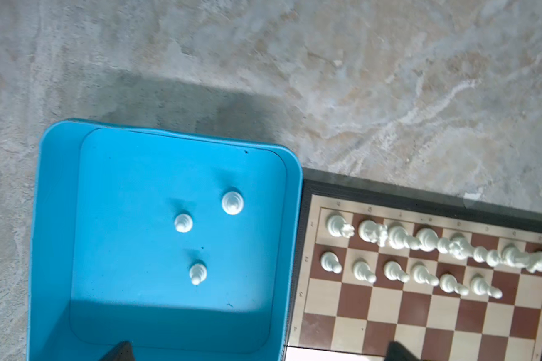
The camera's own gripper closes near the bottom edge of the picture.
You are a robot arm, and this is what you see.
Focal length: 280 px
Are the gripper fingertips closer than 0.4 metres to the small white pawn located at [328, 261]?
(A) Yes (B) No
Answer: A
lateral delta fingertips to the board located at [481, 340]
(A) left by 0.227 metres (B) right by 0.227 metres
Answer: B
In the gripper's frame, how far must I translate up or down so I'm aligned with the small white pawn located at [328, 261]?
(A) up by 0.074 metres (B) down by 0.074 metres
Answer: B
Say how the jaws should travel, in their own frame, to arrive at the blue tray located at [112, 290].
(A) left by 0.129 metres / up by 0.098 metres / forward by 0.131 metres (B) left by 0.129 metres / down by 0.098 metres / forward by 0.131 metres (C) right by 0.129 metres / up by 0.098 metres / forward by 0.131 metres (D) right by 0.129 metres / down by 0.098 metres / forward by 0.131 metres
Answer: B
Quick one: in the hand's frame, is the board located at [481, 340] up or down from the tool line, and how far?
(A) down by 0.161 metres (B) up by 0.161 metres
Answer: A
